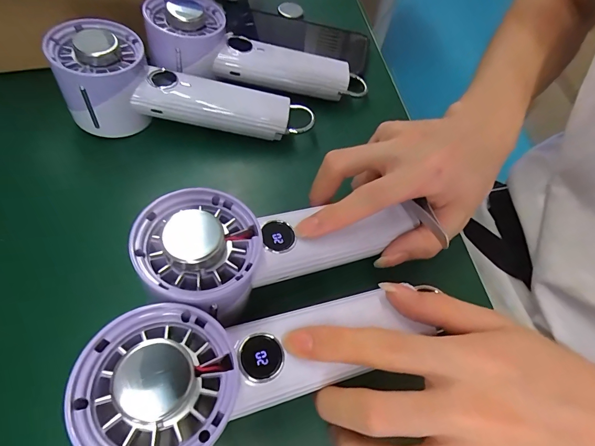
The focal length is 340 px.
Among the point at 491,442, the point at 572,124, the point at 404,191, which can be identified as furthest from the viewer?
the point at 572,124

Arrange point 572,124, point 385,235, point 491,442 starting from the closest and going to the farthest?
1. point 491,442
2. point 385,235
3. point 572,124

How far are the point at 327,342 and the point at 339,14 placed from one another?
2.070ft

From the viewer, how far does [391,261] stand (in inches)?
8.43

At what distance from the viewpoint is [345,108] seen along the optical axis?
12.97 inches

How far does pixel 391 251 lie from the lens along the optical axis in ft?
0.699

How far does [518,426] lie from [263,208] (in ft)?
0.645

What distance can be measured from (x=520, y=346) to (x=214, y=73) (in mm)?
282

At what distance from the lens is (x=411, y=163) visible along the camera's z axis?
0.201 meters

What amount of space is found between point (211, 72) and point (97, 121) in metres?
0.097

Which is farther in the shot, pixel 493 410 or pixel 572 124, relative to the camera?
pixel 572 124

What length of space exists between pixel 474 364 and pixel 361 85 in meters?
0.260

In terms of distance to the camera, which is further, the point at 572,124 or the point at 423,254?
the point at 572,124

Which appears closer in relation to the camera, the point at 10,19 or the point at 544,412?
the point at 544,412

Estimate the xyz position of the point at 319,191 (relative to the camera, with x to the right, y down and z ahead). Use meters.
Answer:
(0.014, -0.020, 0.221)

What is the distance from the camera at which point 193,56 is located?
26.6cm

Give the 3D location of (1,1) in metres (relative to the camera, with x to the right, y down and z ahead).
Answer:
(-0.217, -0.162, 0.247)

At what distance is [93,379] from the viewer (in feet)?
0.436

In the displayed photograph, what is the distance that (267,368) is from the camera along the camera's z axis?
159 mm

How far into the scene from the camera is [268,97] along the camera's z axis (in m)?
0.280

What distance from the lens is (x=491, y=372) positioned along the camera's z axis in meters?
0.152

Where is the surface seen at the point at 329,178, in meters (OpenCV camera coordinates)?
(0.021, -0.028, 0.215)

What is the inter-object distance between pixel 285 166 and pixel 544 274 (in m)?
0.223
